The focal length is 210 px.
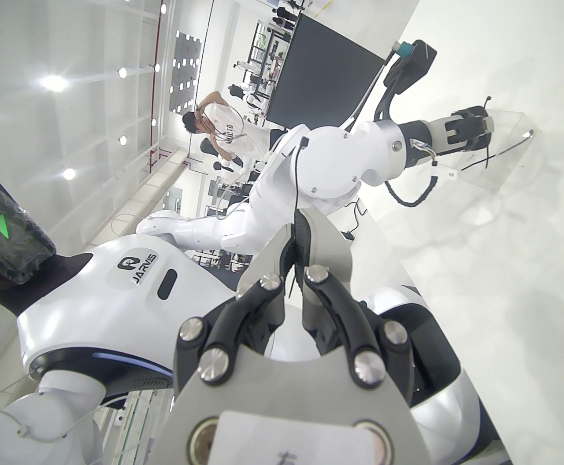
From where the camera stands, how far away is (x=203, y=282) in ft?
1.517

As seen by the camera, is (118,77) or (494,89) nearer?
(494,89)

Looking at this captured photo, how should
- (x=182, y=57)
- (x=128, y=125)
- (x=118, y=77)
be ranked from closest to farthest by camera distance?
(x=118, y=77) → (x=128, y=125) → (x=182, y=57)

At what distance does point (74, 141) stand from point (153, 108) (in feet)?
7.463

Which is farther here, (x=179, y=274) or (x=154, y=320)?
(x=179, y=274)

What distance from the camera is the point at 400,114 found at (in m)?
0.513

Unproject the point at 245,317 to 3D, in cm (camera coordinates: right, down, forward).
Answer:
(-1.4, 3.3, 7.0)

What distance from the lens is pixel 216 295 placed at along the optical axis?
1.499 feet

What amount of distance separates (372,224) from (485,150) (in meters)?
1.230

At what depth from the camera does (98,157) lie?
3.638 metres

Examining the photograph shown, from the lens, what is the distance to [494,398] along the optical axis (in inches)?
8.32

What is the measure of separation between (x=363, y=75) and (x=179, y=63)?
516.6 cm

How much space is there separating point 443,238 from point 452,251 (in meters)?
0.028

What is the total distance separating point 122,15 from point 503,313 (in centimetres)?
564.0

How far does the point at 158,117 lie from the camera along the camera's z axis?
16.662ft

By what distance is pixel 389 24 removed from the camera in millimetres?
2082

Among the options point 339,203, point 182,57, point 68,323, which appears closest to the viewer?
point 339,203

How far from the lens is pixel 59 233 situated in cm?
308.3

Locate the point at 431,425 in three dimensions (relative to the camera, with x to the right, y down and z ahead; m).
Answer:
(0.395, 0.563, 0.521)

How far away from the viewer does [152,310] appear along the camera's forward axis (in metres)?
0.345

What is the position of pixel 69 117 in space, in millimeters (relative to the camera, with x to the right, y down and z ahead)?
(-3296, -1560, 2887)

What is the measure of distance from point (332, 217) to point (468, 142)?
5.999 feet

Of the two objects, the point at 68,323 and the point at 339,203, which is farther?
the point at 68,323
